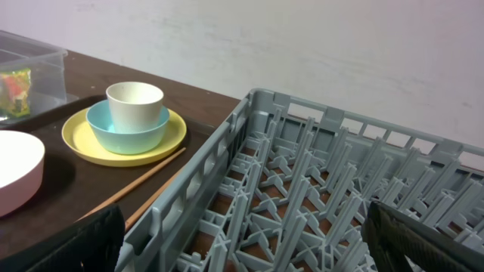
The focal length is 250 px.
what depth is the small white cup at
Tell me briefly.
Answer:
Maybe 37.3cm.
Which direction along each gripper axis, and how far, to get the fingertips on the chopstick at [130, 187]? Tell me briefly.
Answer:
Move the gripper 14.0cm to the left, 11.9cm down and 18.2cm forward.
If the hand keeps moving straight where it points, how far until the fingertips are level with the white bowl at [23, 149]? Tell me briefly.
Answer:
Around 18.7cm forward.
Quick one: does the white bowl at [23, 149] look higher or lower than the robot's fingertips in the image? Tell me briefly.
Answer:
In the image, the white bowl at [23, 149] appears higher than the robot's fingertips.
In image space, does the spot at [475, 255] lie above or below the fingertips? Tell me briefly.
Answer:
In the frame, the spot at [475, 255] is below the fingertips.
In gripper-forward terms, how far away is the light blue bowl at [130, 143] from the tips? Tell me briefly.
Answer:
Roughly 23.8cm.
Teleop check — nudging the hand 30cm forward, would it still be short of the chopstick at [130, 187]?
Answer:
No
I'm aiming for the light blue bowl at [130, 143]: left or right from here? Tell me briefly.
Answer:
Hmm, left.
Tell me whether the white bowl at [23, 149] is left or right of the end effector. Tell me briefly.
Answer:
Left, that's it.
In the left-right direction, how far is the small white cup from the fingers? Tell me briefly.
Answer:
Roughly 16.2cm to the left for the small white cup.
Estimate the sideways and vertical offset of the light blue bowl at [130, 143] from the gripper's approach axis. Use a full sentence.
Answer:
It's 15.7cm to the left and 8.5cm down in the gripper's frame.
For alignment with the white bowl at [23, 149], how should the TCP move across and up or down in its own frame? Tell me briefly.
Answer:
You'd move 26.4cm to the left and 6.8cm down.
